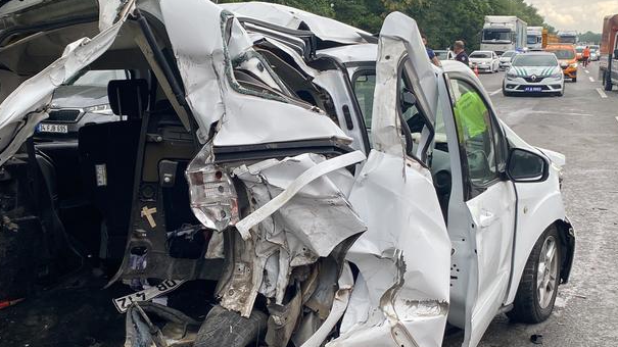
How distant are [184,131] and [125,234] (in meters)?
0.85

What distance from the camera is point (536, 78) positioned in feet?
78.5

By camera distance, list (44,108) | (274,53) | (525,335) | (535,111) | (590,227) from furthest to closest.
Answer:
(535,111), (590,227), (525,335), (274,53), (44,108)

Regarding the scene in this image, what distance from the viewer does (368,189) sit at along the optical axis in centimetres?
320

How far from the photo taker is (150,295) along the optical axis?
346cm

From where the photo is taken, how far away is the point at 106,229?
394 cm

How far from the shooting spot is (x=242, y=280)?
9.89 ft

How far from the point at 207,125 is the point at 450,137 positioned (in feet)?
5.08

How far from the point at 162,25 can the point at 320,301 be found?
1.42 metres

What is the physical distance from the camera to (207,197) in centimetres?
286

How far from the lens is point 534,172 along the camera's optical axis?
4.55 meters

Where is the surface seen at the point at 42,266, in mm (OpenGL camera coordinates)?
(-1581, -553, -3938)

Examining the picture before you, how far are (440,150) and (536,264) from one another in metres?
1.04

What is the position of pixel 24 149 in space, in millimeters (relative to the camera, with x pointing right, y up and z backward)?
(-1623, 140, -3797)

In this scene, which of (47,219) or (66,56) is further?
(47,219)

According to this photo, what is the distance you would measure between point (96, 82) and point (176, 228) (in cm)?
507

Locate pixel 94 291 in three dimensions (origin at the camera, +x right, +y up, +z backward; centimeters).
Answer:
(-128, -70, -399)

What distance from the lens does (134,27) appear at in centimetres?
299

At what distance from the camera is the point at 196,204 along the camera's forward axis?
2847 millimetres

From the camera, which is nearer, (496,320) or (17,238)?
(17,238)

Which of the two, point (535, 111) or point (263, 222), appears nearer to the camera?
point (263, 222)

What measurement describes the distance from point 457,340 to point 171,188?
2.10m

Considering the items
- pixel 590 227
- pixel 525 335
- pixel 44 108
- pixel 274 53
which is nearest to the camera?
pixel 44 108
